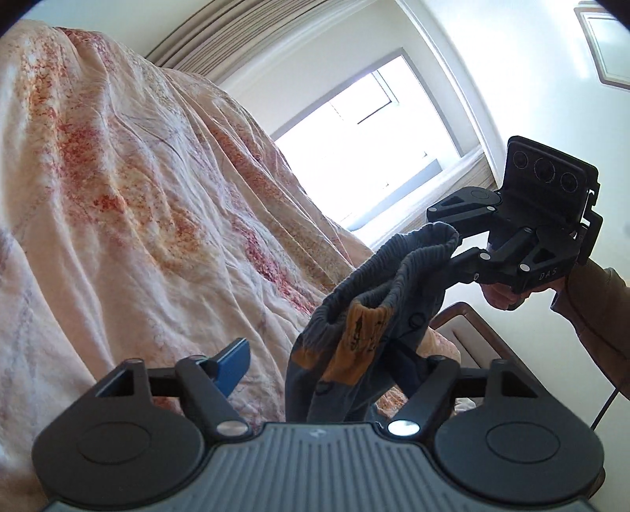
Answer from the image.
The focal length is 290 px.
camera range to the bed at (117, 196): 16.4 cm.
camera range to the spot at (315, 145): 299.0 cm.
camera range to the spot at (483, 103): 215.5 cm.
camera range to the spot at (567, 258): 15.0 cm.
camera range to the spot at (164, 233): 21.1 cm.
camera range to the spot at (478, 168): 271.7 cm.
